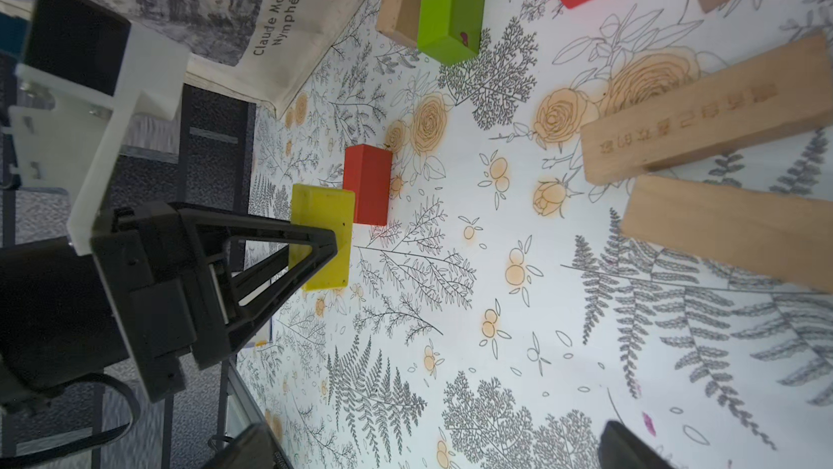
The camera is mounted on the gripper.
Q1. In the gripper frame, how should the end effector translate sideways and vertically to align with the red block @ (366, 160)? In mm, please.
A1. Left: 53 mm, up: 25 mm.

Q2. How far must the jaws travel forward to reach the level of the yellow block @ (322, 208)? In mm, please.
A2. 128 mm.

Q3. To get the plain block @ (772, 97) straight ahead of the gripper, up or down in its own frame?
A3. Up.

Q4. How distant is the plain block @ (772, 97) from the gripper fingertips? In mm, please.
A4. 147 mm.

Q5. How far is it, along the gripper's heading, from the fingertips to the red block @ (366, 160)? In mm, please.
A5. 210 mm.

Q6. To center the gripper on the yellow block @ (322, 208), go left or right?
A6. Left.

